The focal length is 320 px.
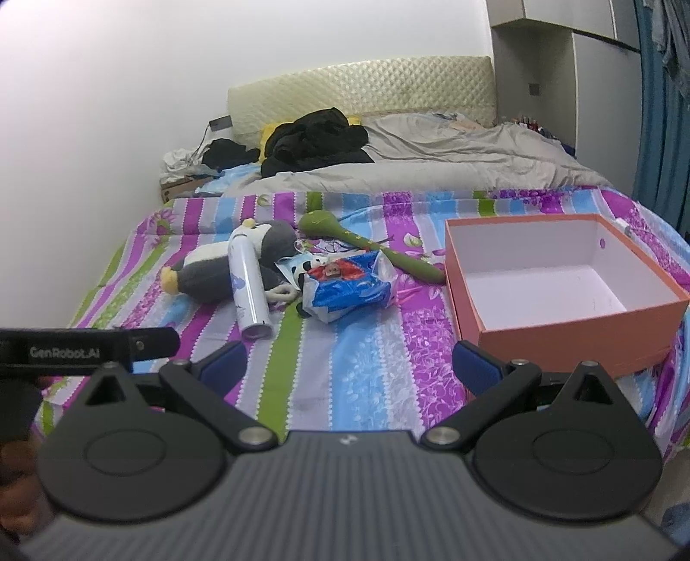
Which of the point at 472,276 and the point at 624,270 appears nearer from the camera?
the point at 624,270

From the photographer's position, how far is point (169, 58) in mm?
1773

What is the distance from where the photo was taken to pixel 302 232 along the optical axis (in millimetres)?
874

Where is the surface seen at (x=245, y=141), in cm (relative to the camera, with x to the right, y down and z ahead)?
(-75.0, -91.5, 209.6)

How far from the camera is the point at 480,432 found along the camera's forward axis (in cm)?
6.2

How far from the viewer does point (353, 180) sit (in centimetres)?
94.2

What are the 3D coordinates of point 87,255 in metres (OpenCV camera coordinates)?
(-1.266, -0.064, 1.168)

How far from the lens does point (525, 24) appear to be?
1352 millimetres

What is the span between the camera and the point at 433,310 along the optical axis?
1.756ft

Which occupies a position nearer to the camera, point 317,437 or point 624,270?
point 317,437

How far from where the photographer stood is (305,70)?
1881 millimetres

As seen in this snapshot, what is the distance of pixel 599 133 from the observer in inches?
60.89

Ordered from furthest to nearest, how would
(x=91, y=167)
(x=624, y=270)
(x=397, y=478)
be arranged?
(x=91, y=167) → (x=624, y=270) → (x=397, y=478)

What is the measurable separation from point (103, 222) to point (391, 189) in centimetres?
145.2

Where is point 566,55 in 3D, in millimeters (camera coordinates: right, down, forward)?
(1415, -1391, 1375)

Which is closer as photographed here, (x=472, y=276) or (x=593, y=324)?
(x=593, y=324)

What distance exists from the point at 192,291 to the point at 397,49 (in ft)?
6.893

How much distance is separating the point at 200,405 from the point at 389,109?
2.220 metres

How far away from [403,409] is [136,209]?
6.176ft

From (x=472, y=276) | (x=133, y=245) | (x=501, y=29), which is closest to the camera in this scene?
(x=472, y=276)

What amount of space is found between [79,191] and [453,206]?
5.314 ft

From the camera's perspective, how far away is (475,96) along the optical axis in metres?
1.875

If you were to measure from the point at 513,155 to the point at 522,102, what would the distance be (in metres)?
1.386
